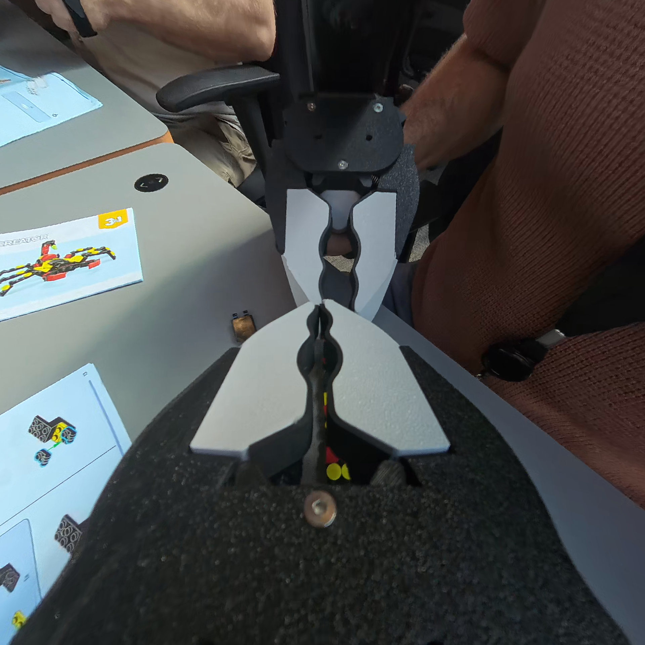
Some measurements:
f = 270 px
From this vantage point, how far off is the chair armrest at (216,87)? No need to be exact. around 0.46 metres
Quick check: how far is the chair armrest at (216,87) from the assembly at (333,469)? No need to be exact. around 0.60 metres
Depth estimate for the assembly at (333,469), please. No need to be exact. around 0.15 metres
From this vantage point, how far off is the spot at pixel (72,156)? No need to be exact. around 0.32 metres
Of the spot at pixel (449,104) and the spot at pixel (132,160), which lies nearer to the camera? the spot at pixel (449,104)
